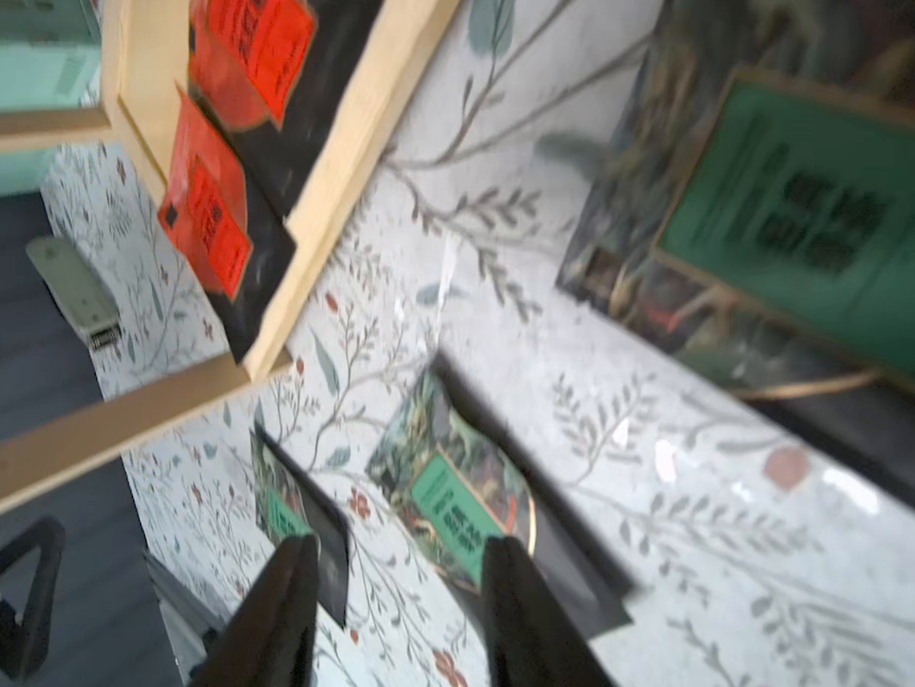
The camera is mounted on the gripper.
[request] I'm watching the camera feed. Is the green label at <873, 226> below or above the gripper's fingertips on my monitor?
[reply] above
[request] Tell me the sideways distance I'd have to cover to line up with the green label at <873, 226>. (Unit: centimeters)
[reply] 8.0 centimeters to the right
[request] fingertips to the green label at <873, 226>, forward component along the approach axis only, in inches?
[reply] approx. 0.8 inches
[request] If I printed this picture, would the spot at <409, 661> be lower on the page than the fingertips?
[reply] yes
